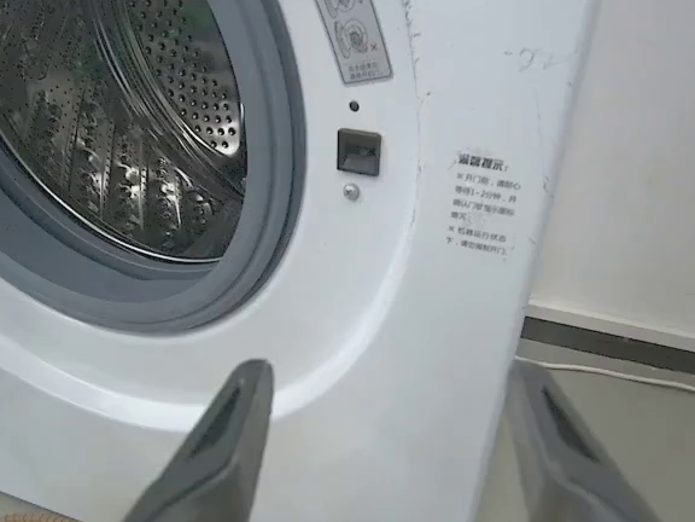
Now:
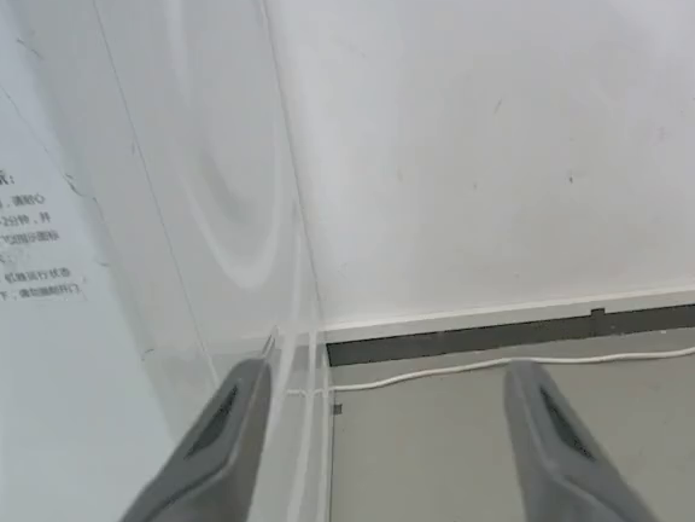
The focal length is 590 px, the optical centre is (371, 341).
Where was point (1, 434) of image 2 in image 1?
[380, 328]
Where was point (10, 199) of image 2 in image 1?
[496, 181]
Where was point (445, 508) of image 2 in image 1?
hidden
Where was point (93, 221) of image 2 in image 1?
[542, 211]
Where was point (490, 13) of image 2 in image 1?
out of view
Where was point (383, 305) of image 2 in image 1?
[582, 296]
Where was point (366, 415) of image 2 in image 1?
hidden
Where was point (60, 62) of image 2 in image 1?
[577, 98]
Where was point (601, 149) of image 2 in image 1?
out of view
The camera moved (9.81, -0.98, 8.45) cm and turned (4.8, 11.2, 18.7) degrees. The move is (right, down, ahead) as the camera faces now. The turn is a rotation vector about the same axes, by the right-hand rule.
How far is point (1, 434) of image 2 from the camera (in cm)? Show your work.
In image 1: (380, 328)
Lens distortion: small
With the camera's turn undone = (380, 328) rotated by (-4.8, -11.2, -18.7) degrees = (269, 394)
Parallax in x = 269 - 1 = 268 px
Pixels from centre = 269 - 371 = -102 px
Depth = (focal length * move right - pixels from centre * move ahead) / parallax = (590 * 9.81 - (-102) * 8.45) / 268 = (5787.9 - (-861.9)) / 268 = 6649.8 / 268 = 24.8 cm
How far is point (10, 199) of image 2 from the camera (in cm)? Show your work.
In image 1: (496, 181)
Lens distortion: small
With the camera's turn undone = (496, 181) rotated by (-4.8, -11.2, -18.7) degrees = (332, 222)
Parallax in x = 332 - 10 = 322 px
Pixels from centre = 332 - 371 = -39 px
Depth = (focal length * move right - pixels from centre * move ahead) / parallax = (590 * 9.81 - (-39) * 8.45) / 322 = (5787.9 - (-329.55)) / 322 = 6117.45 / 322 = 19.0 cm
